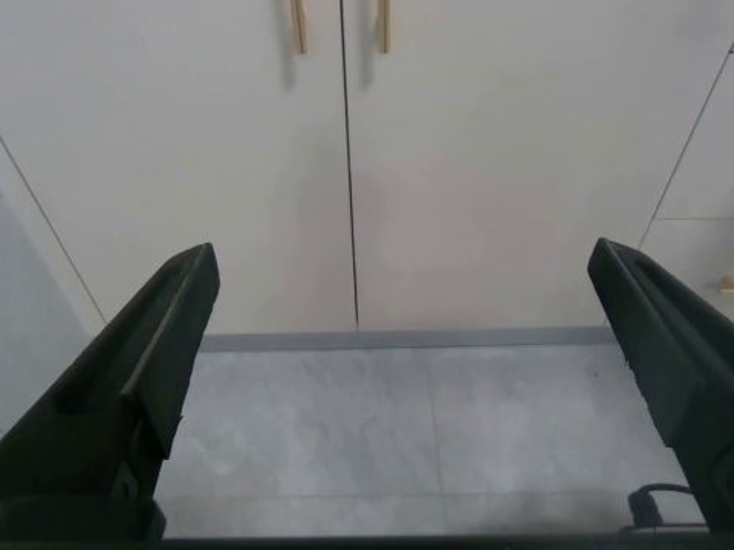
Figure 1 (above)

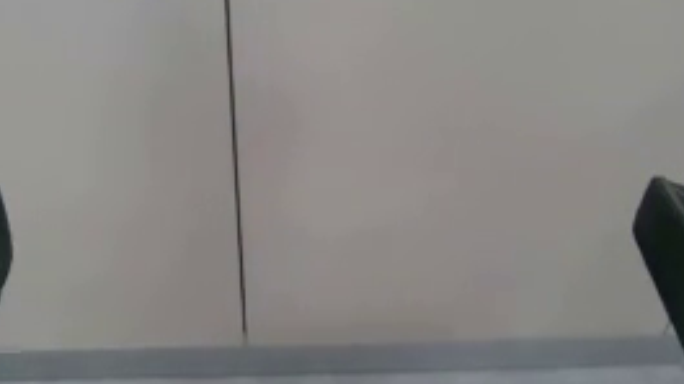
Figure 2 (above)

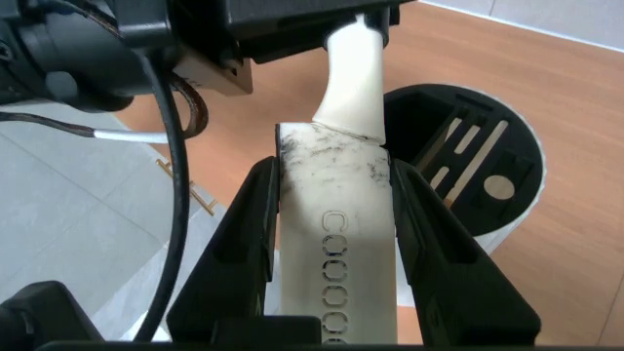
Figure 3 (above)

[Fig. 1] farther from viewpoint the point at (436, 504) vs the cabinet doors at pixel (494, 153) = point at (436, 504)
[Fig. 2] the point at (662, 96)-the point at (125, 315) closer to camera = point at (662, 96)
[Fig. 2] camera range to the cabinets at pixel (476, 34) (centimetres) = 63
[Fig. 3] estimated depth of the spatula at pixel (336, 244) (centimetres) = 11
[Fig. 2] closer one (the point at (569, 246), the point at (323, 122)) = point at (323, 122)
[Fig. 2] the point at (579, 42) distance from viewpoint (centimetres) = 65
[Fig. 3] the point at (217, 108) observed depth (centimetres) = 66
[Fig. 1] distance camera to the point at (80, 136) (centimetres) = 59
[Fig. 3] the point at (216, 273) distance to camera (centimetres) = 8
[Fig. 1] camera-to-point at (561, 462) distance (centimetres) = 82
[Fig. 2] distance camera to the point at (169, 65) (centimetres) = 62
